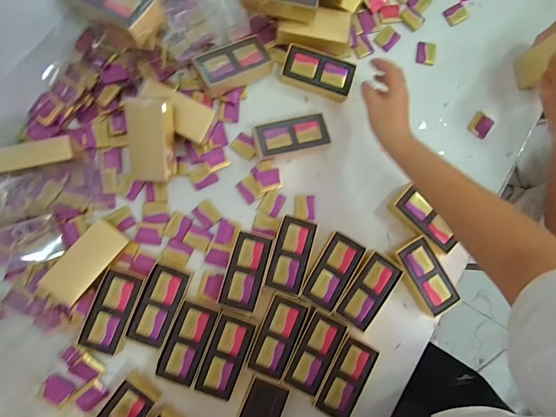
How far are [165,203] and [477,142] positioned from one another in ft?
1.763

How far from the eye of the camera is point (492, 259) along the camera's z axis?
1.069ft

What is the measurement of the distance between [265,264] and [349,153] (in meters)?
0.232

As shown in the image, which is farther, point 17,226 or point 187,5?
point 187,5

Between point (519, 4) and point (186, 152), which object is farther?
point (519, 4)

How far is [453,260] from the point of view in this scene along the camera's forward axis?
19.33 inches

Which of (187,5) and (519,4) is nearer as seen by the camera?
(187,5)

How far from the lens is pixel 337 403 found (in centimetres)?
43.9

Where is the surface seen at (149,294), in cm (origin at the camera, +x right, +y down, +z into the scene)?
(-18.5, 12.3, 44.4)

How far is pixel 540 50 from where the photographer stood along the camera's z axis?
0.510 metres

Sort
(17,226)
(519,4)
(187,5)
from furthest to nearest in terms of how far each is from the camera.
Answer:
(519,4) > (187,5) > (17,226)

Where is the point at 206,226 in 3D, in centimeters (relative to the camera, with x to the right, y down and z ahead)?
(-11.2, 2.8, 48.5)

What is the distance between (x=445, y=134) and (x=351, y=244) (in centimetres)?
26.7

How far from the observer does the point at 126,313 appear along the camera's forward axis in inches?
17.26

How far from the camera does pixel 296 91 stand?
1.729ft

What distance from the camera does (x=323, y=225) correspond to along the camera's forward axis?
519mm

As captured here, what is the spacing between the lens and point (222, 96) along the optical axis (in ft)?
1.667

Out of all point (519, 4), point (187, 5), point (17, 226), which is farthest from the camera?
point (519, 4)

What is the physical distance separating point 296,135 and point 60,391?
506 millimetres

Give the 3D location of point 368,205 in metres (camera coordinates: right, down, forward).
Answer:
(0.153, -0.006, 0.519)

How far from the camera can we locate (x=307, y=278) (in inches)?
18.16

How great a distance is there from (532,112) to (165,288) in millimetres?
685

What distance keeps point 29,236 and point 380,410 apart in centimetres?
58.4
